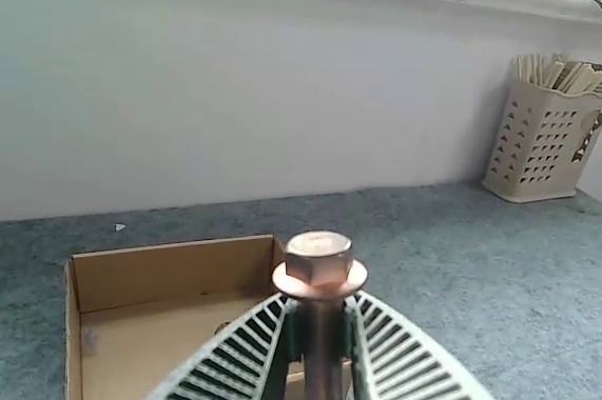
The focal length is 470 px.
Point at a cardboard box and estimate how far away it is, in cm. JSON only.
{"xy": [143, 305], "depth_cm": 37.2}
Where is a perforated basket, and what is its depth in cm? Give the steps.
Position in the image: (549, 132)
Edges: (531, 200), (562, 95)
Apparent size = √((562 − 531)² + (200 − 95)²) = 109 px
Physical size ≈ 14.9 cm
Distance = focal length × physical size / apparent size = 470 × 14.9 / 109 = 64.2 cm
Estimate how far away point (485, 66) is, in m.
0.595
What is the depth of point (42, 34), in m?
0.380
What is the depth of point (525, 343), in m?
0.408
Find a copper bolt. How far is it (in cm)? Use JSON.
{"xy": [319, 274], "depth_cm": 10.0}
